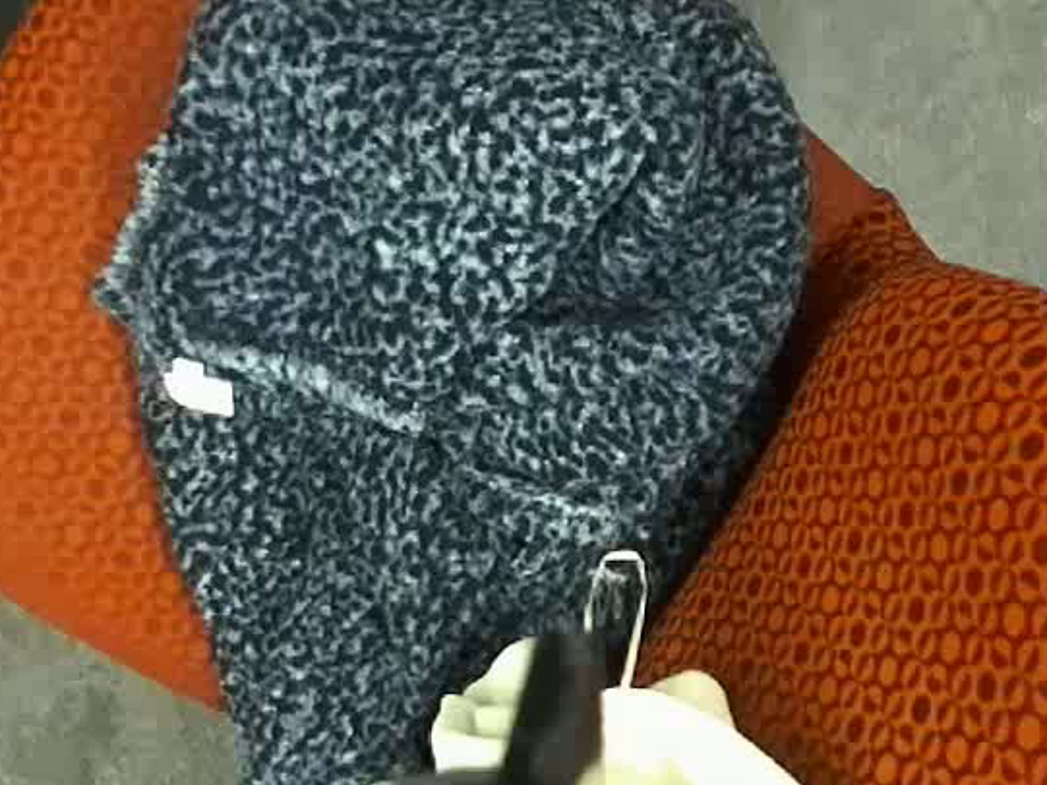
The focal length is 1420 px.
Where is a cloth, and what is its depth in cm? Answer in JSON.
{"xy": [453, 275], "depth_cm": 69.0}
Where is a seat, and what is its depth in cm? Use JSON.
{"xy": [1020, 608], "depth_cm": 53.3}
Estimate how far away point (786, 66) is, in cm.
130.7
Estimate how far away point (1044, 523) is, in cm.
52.9
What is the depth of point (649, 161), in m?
0.689
